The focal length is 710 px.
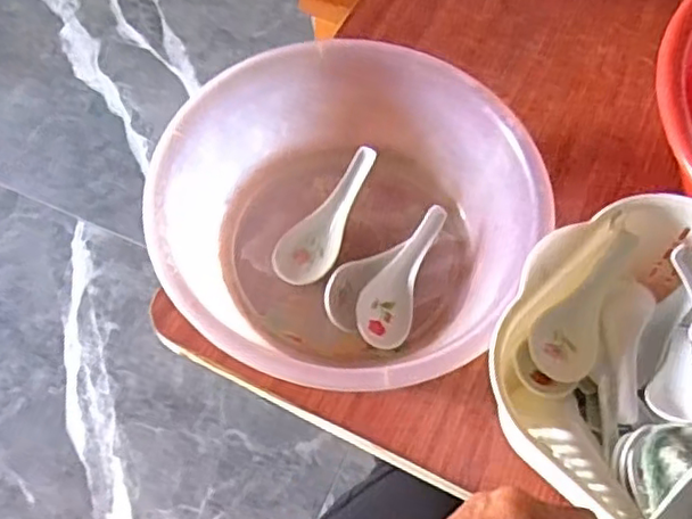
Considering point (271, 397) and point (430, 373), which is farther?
point (271, 397)

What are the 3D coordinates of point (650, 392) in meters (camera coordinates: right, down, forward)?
(0.205, 0.089, 0.482)

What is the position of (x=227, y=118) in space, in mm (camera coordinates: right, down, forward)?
(-93, -110, 562)

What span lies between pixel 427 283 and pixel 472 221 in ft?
0.212

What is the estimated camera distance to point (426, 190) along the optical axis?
24.07 inches

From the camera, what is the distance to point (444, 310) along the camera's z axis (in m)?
0.567

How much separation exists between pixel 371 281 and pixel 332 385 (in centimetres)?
12.8

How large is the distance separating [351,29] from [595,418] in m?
0.431

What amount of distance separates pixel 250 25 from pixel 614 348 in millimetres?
1037

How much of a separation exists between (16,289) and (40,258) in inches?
2.36

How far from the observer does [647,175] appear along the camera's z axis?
2.052 ft

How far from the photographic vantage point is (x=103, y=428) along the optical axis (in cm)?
99.4

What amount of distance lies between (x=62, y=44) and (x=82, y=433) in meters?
0.758

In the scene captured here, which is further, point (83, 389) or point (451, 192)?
point (83, 389)

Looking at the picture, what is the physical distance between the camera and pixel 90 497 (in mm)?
951

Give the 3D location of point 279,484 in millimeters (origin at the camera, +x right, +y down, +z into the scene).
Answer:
(-88, 296, 931)

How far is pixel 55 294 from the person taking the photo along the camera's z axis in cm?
110.0

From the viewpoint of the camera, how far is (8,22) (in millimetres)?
1364

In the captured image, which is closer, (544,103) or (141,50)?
(544,103)

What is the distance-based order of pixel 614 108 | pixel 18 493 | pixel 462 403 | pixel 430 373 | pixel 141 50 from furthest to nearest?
pixel 141 50 → pixel 18 493 → pixel 614 108 → pixel 462 403 → pixel 430 373

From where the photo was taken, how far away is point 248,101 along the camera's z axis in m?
0.572

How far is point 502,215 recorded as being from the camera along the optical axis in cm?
54.9

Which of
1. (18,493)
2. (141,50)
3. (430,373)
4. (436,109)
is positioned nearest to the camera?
(430,373)
